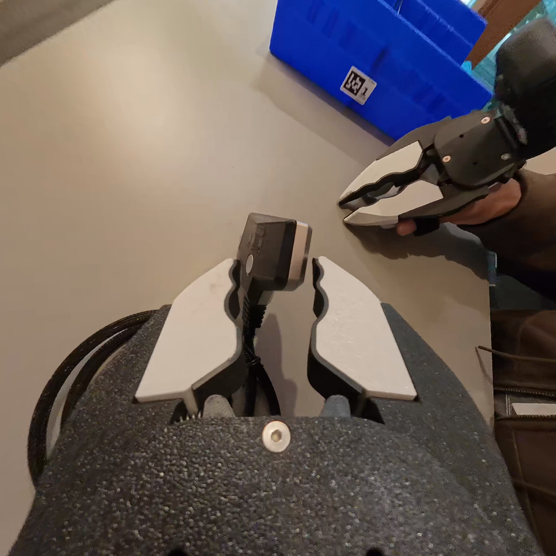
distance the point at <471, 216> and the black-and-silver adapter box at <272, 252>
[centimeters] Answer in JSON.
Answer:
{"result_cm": 24.4}
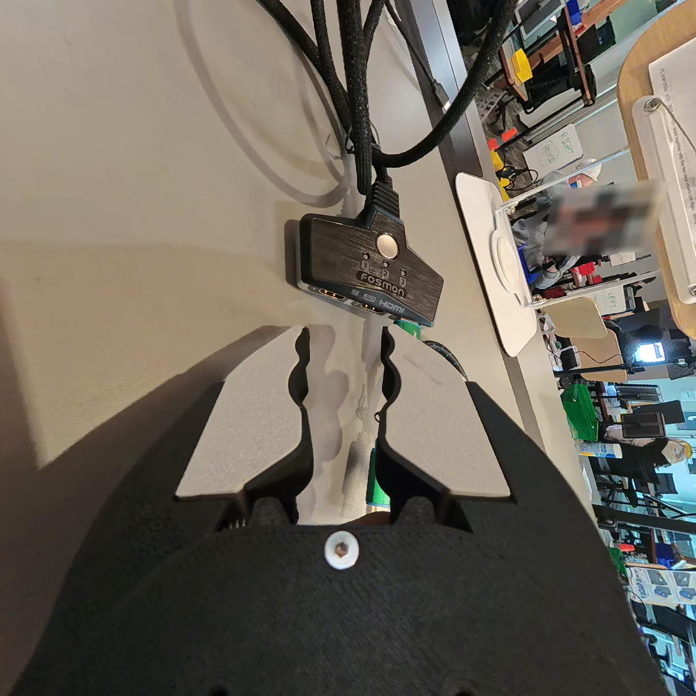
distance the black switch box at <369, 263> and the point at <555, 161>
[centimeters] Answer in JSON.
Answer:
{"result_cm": 282.2}
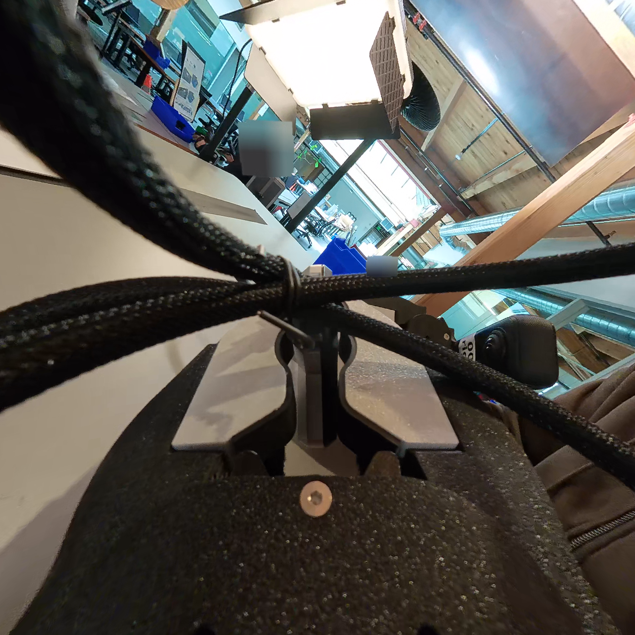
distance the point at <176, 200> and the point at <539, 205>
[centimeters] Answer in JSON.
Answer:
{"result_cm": 212.1}
